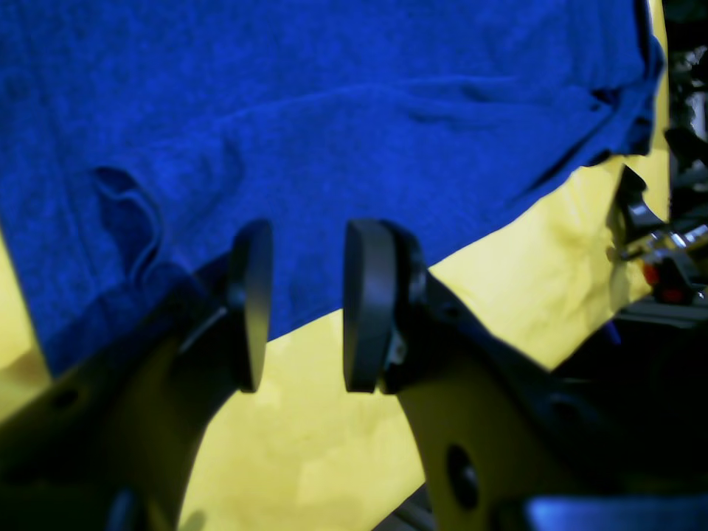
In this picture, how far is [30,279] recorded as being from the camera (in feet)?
0.362

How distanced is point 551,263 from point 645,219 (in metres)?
0.158

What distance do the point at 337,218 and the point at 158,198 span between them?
0.082 metres

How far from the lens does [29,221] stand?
0.110 metres

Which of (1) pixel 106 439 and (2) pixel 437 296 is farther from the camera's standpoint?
(2) pixel 437 296

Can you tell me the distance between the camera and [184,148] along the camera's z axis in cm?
13.8

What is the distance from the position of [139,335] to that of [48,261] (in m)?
0.066

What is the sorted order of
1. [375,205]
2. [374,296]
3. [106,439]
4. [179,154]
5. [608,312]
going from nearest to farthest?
[106,439] < [374,296] < [179,154] < [375,205] < [608,312]

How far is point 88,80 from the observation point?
0.389 feet

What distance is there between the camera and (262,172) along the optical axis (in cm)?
16.1

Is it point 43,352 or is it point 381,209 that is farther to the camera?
point 381,209

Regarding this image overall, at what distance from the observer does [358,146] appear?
0.195 m

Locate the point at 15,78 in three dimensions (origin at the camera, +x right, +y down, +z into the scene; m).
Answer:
(-0.097, -0.054, 0.107)

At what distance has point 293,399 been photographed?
181mm

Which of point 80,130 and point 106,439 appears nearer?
point 106,439

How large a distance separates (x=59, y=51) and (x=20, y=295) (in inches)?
2.93

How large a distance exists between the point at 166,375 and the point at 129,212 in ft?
0.263

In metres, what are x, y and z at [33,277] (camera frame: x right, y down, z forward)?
(-0.095, 0.004, 0.111)

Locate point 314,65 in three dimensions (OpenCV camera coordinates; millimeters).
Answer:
(-18, -88, 176)

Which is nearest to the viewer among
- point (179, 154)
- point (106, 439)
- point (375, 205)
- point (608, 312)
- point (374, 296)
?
point (106, 439)

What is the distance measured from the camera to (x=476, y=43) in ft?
0.824

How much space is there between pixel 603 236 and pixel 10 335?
0.469 meters

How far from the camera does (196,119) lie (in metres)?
0.142
